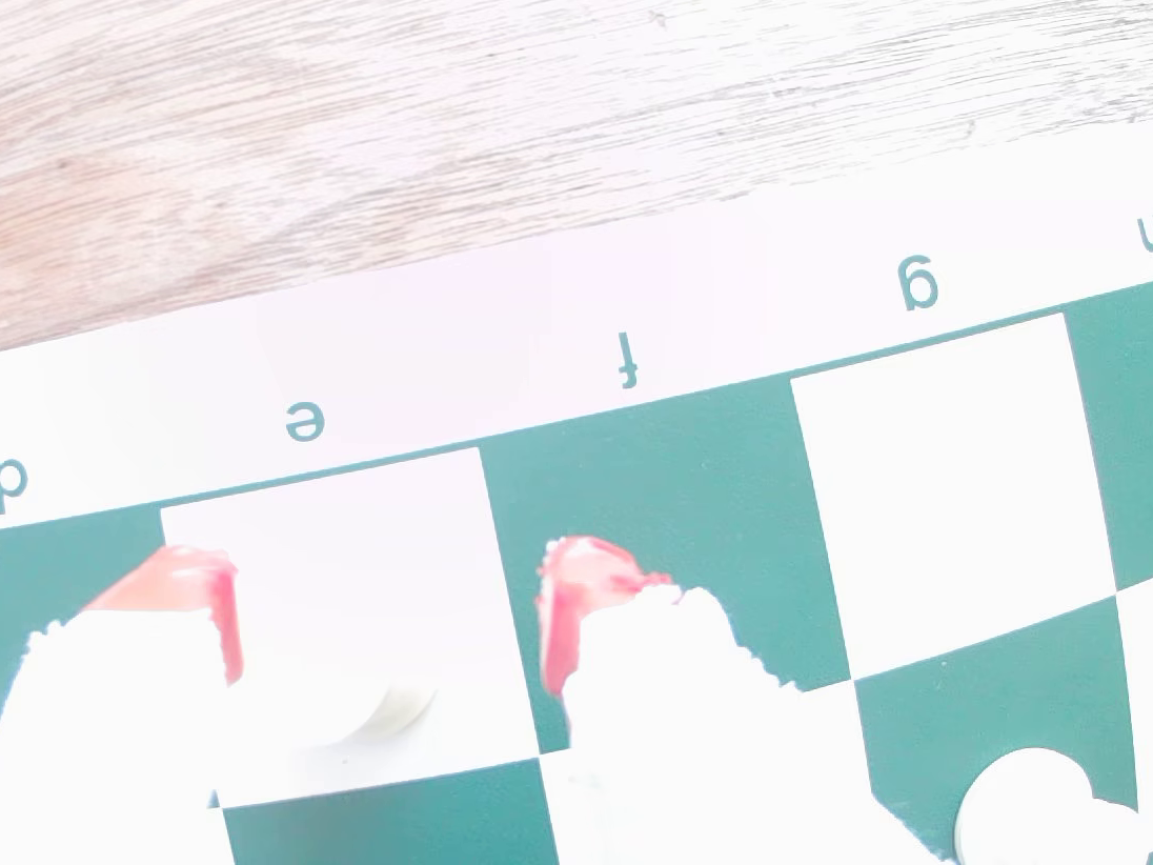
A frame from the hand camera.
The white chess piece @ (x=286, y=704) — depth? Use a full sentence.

The distance from the camera to the white chess piece @ (x=286, y=704) is 5.7 in.

